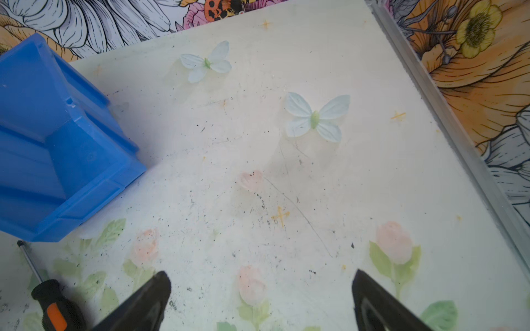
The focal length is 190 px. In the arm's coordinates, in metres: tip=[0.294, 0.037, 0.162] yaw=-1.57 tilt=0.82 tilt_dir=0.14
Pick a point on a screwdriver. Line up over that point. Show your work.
Screwdriver: at (61, 312)
Where the gripper would land: (276, 259)
Offset right in the image: about -0.272 m
Offset up in the image: about -0.057 m
Image right, in the arm's axes = (cos(yaw), sin(yaw)) = (cos(-1.57), sin(-1.57)) = (0.001, -1.000)
Image up, in the arm's axes = (-sin(yaw), cos(yaw)) = (1.000, 0.001)
Move = offset right * image right + offset up * image up = -0.272 * (0.001, -1.000) + (-0.057) * (1.000, 0.001) = (-0.057, 0.272) m
New position = tip + move = (0.294, 0.037) + (-0.057, 0.272) = (0.237, 0.309) m
Distance to move = sqrt((-0.057)^2 + 0.272^2) = 0.278 m
Lined up before moving (within 0.02 m)? 0.278 >= 0.02, so no
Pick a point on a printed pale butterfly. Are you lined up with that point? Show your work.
Printed pale butterfly: at (312, 120)
Where the gripper would land: (276, 259)
Offset right in the image: about 0.066 m
Offset up in the image: about 0.198 m
Image right, in the arm's axes = (cos(yaw), sin(yaw)) = (cos(-1.57), sin(-1.57)) = (0.001, -1.000)
Image up, in the arm's axes = (-sin(yaw), cos(yaw)) = (1.000, 0.001)
Move = offset right * image right + offset up * image up = 0.066 * (0.001, -1.000) + 0.198 * (1.000, 0.001) = (0.198, -0.066) m
New position = tip + move = (0.294, 0.037) + (0.198, -0.066) = (0.492, -0.029) m
Distance to move = sqrt(0.198^2 + (-0.066)^2) = 0.209 m
Lined up (within 0.02 m)? 0.209 >= 0.02, so no
